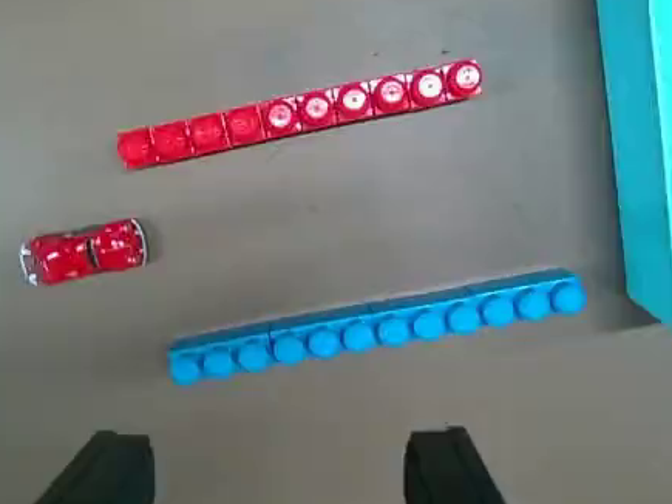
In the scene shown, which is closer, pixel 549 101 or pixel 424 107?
pixel 424 107

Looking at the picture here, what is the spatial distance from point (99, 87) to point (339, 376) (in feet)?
1.151

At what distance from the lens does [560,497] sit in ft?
2.041

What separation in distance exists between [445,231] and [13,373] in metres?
0.444

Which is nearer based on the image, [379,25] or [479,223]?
[379,25]

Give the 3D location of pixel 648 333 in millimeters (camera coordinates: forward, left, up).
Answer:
(592, -307, -80)

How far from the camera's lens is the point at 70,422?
1.934 feet

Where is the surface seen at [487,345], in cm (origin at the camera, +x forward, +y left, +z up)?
(58.9, -14.8, -9.2)

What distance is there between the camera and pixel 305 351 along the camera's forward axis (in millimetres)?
533

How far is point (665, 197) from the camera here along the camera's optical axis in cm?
46.9

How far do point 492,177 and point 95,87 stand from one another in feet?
1.215

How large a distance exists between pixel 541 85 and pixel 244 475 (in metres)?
0.474

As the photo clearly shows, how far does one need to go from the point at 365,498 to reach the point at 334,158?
34.8cm

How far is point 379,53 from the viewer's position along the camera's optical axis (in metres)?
0.534

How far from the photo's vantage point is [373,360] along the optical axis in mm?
587

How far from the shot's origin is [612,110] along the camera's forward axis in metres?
0.543

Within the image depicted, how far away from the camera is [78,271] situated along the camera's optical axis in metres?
0.526

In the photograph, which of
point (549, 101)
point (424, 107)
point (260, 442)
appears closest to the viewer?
point (424, 107)

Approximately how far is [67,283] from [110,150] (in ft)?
0.442

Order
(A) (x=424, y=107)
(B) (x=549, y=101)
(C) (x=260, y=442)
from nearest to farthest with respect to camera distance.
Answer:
1. (A) (x=424, y=107)
2. (B) (x=549, y=101)
3. (C) (x=260, y=442)

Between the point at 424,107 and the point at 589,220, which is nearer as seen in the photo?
the point at 424,107

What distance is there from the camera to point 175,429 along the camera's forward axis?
1.950 ft

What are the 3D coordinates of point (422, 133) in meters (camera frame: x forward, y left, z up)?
(0.548, -0.079, 0.108)
